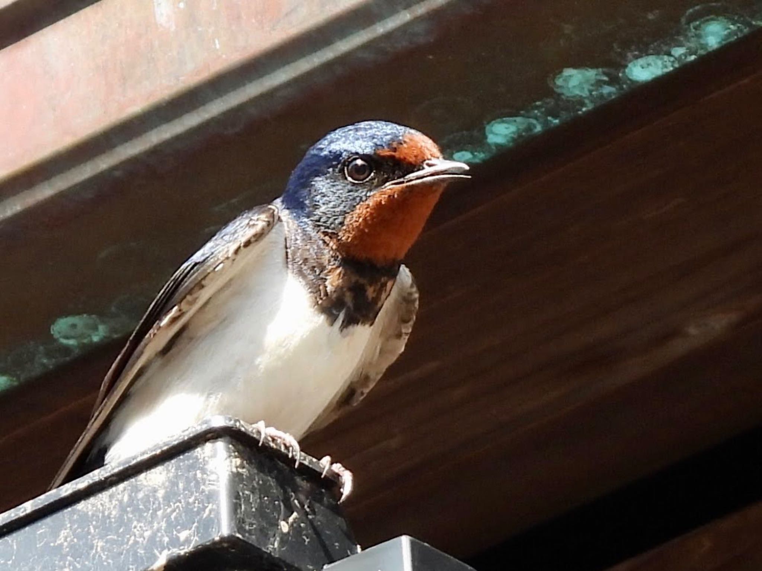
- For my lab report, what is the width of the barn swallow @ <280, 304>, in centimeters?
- Approximately 5.1 centimeters
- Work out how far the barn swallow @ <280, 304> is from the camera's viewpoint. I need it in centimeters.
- Approximately 52.8 centimeters
